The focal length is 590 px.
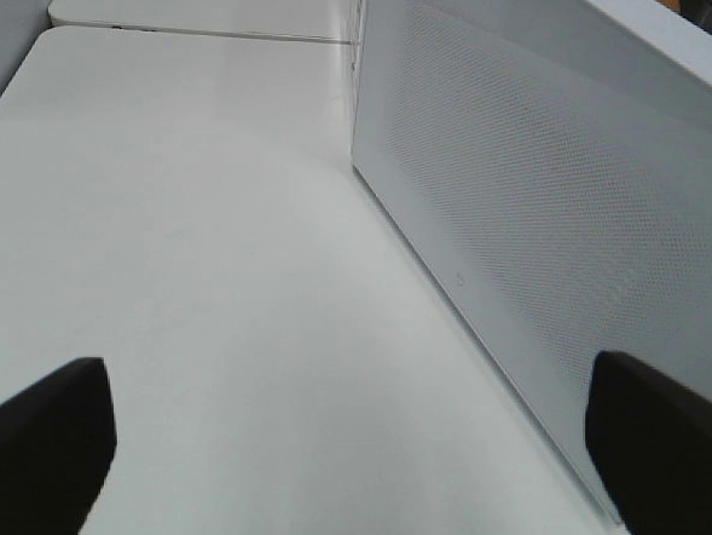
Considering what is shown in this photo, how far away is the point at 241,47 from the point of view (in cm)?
64.5

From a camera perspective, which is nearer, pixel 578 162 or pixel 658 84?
pixel 658 84

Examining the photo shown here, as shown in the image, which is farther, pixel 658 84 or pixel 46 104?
pixel 46 104

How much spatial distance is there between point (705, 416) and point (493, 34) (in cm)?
26.1

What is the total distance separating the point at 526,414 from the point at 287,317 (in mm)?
170

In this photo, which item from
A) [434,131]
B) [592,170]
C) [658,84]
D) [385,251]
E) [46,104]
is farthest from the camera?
[46,104]

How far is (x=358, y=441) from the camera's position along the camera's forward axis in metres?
0.365

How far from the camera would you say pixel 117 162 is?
0.516 metres

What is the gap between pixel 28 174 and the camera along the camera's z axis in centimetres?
50.0

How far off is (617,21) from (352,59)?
0.418 m

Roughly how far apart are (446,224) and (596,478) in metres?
0.178

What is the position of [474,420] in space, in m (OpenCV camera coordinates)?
(0.074, 0.095, 0.378)

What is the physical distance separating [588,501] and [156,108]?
48.4 centimetres

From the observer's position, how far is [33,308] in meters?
0.414

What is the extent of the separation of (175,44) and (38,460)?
2.071 feet

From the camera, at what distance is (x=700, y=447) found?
89 millimetres

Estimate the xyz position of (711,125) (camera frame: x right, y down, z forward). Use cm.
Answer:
(12.9, -5.2, 21.7)

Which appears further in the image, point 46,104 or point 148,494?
point 46,104

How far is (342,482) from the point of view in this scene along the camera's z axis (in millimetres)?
349

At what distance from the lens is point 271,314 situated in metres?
0.422

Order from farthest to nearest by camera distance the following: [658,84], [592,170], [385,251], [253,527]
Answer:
[385,251] → [253,527] → [592,170] → [658,84]

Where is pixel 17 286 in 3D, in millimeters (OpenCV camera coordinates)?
(-239, 13, 426)

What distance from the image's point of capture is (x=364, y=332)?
0.416 metres
